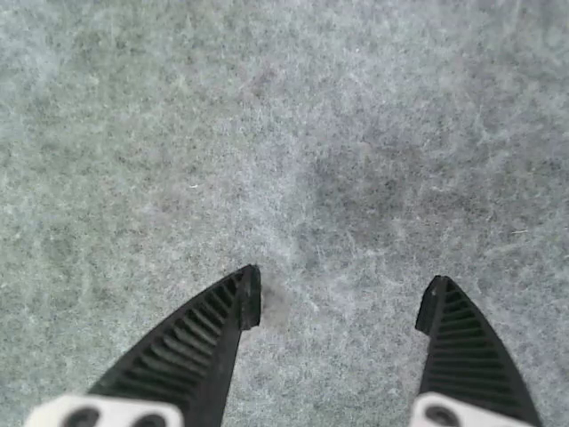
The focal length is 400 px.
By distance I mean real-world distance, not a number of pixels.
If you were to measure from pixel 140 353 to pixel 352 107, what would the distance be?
11.5 centimetres

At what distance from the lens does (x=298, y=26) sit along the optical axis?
0.507ft

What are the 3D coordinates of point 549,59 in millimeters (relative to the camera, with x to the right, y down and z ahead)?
(96, -58, 149)

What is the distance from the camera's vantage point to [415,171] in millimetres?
158

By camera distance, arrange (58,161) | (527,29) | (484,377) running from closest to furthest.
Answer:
(484,377)
(527,29)
(58,161)

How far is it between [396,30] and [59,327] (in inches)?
7.43

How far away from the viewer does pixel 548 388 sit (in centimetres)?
16.5

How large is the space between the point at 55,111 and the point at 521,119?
185mm

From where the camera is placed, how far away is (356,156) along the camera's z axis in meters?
0.159

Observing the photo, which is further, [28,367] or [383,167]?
[28,367]

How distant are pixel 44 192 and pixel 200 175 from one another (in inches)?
2.69

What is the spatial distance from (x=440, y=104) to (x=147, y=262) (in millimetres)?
136

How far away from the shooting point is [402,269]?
0.163m

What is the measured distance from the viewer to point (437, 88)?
154mm

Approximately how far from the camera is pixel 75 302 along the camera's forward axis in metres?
0.177

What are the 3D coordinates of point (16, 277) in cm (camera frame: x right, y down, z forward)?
(-12.2, 2.8, 17.7)

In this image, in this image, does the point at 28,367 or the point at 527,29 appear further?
the point at 28,367

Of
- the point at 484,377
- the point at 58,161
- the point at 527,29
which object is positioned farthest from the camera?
the point at 58,161

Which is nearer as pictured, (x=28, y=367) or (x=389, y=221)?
(x=389, y=221)

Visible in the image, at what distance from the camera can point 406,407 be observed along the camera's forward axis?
0.560 ft

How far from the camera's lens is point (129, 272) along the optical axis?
173 mm

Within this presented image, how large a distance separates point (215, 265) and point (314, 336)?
52 millimetres

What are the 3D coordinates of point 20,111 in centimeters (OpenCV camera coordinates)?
(-11.4, -4.3, 16.8)
